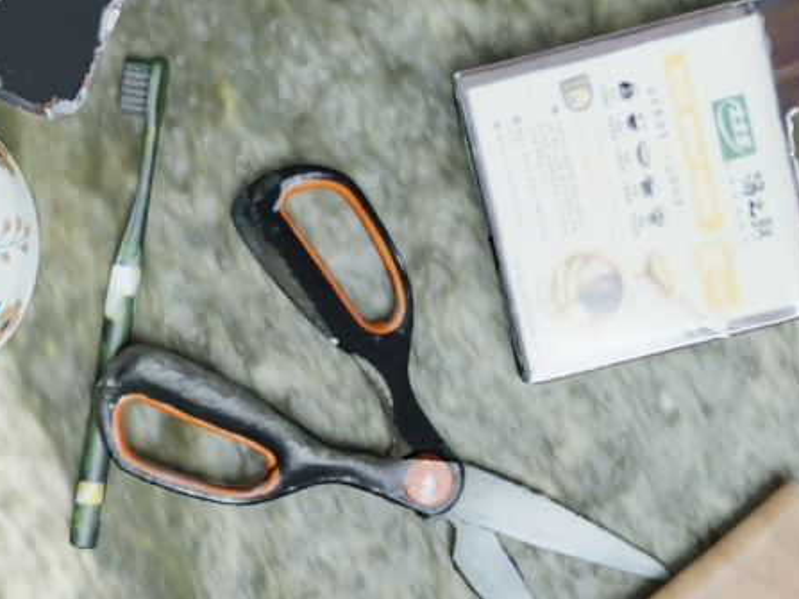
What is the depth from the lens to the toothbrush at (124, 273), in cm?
61.4
